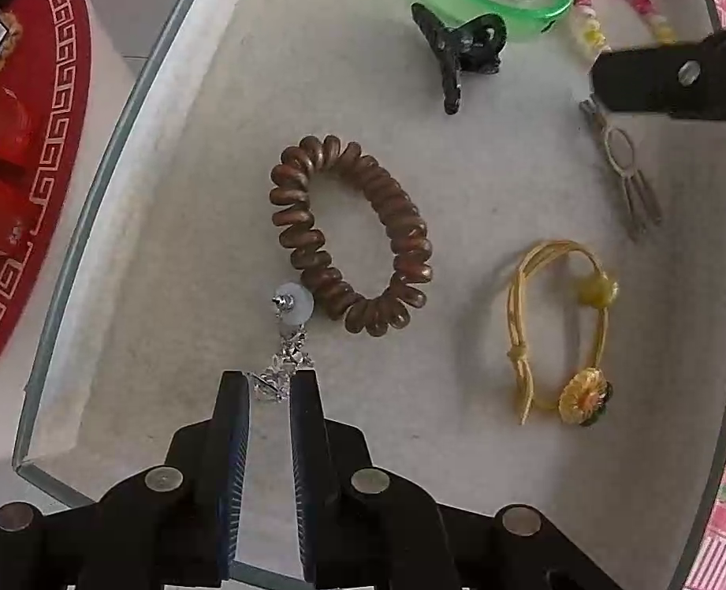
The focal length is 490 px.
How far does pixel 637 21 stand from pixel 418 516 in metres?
0.227

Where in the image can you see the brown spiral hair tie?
(350,235)

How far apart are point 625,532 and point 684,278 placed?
0.096m

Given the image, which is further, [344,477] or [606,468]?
[606,468]

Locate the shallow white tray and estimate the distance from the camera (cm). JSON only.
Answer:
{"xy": [141, 101], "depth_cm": 11.5}

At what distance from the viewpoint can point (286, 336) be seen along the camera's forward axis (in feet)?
0.463

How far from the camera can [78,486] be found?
0.351ft

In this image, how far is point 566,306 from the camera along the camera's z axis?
6.03 inches

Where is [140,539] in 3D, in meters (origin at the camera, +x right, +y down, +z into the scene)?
(-0.031, 0.037, 0.059)

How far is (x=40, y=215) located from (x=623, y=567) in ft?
1.503

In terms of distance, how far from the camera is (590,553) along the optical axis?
0.470 feet

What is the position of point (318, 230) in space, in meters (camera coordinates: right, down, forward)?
(-0.012, -0.018, 0.135)

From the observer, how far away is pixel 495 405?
0.480 ft

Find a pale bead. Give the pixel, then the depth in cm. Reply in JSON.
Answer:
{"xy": [297, 303], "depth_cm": 13.9}

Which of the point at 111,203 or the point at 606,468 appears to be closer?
the point at 111,203

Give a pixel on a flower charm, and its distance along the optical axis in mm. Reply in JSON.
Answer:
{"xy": [563, 330], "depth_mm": 152}

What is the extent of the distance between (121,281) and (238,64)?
0.280 ft

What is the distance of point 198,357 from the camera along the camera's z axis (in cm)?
13.8

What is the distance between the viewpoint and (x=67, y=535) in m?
0.061

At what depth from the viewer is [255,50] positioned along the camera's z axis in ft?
0.505

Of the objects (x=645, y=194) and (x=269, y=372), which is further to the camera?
(x=645, y=194)
